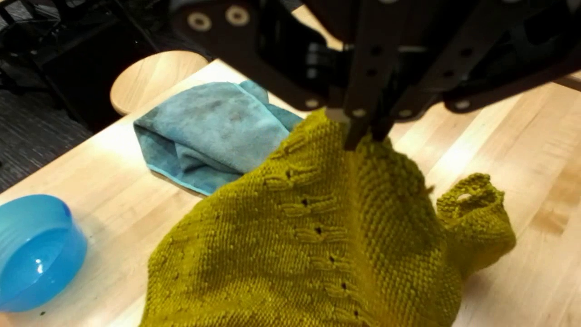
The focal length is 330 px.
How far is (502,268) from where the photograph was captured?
32.7 cm

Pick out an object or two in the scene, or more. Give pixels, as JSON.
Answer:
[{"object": "folded teal cloth", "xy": [222, 127]}]
